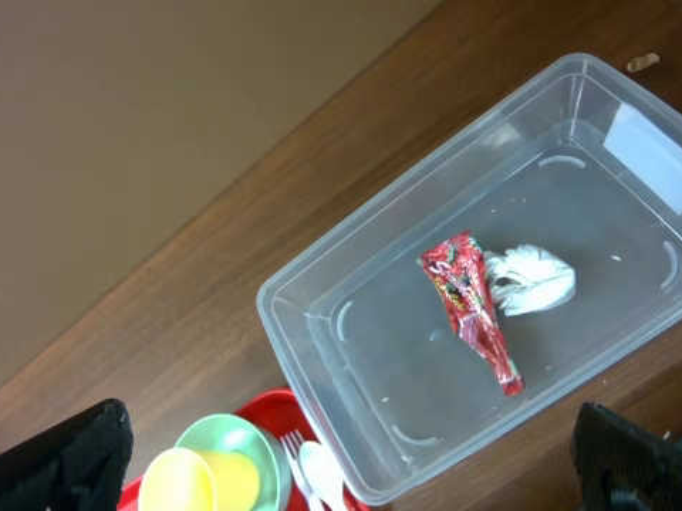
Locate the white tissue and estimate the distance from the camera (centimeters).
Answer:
(534, 277), 36.6 centimeters

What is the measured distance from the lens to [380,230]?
15.73 inches

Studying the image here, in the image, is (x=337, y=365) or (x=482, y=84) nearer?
(x=337, y=365)

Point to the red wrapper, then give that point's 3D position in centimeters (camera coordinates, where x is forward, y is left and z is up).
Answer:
(472, 307), at (37.1, -10.7, -4.2)

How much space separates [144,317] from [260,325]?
0.524 feet

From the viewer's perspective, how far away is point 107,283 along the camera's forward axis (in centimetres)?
56.7

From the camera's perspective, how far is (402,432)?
1.301 ft

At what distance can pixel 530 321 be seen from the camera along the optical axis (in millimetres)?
383

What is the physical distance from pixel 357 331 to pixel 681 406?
0.858 ft

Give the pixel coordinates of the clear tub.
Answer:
[291, 334]

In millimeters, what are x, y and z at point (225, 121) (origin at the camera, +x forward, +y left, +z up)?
(477, 119, 138)

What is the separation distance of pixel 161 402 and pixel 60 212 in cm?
22.3

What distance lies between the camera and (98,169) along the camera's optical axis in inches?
17.42

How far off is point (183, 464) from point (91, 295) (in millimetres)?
296

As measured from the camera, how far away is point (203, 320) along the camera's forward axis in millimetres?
513

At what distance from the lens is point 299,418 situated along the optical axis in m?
0.435

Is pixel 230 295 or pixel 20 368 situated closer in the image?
pixel 230 295

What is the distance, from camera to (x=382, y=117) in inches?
19.64

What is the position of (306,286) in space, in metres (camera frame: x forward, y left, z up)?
(0.403, 0.030, -0.027)

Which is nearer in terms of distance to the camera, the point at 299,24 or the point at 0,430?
the point at 299,24
